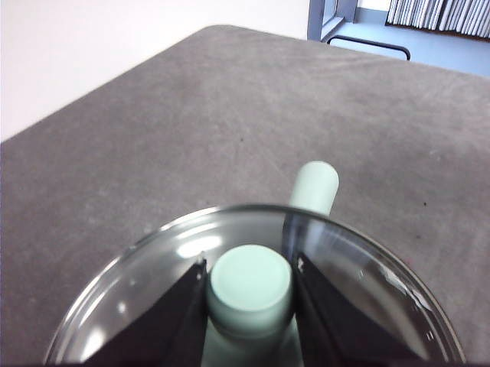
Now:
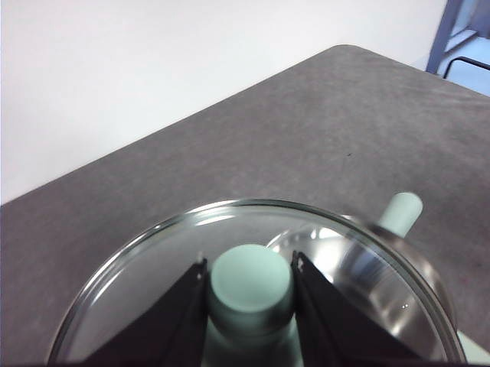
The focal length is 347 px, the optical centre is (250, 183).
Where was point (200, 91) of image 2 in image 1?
[30, 95]
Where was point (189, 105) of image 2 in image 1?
[16, 116]
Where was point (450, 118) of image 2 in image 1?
[342, 81]
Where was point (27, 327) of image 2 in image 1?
out of view
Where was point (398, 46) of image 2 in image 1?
[275, 26]
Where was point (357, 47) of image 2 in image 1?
[230, 26]
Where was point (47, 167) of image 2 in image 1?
out of view
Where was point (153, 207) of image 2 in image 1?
out of view
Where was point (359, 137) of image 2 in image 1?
[249, 118]
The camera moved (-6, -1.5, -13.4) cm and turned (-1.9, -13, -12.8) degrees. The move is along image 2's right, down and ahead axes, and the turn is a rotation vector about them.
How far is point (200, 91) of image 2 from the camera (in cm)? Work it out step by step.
Match in image 1: (30, 95)
Lens distortion: small
Corrected for the turn = (30, 95) rotated by (1.9, 13, 12.8) degrees = (149, 58)
Disparity in x = 149 - 200 = -51 px
Pixels from centre = 149 - 250 = -101 px
Depth = (focal length · move right - pixels from centre · move ahead) / disparity = (347 · (-6) - (-101) · (-13.4)) / (-51) = (-2082 - 1353.4) / (-51) = -3435.4 / (-51) = 67.4 cm
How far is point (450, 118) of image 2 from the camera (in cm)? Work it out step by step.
Match in image 1: (342, 81)
Lens distortion: small
Corrected for the turn = (342, 81) rotated by (1.9, 13, 12.8) degrees = (459, 92)
Disparity in y = 92 - 118 = -26 px
Pixels from centre = 92 - 183 = -91 px
Depth = (focal length · move down - pixels from centre · move ahead) / disparity = (347 · (-1.5) - (-91) · (-13.4)) / (-26) = (-520.5 - 1219.4) / (-26) = -1739.9 / (-26) = 66.9 cm
